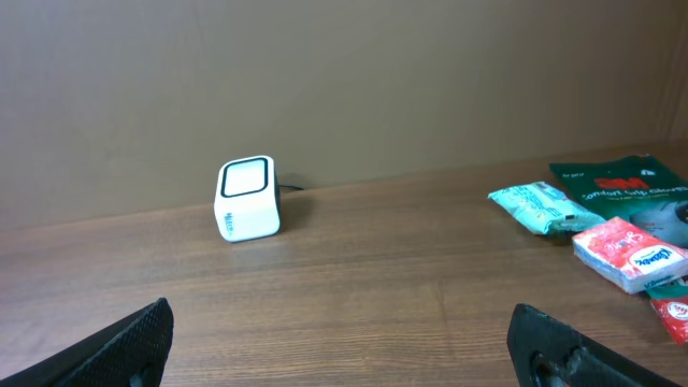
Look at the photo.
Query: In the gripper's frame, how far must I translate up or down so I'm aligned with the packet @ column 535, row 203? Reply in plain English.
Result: The gripper should go 0.115 meters down.
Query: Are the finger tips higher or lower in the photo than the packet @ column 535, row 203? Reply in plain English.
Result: The finger tips are lower in the photo.
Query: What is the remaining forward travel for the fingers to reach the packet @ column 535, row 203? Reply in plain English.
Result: Roughly 0.305 meters.
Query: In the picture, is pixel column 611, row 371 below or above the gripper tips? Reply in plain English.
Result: In the picture, pixel column 611, row 371 is below the gripper tips.
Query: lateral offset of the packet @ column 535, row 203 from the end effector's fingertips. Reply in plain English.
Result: Estimate: 0.233 meters to the right.
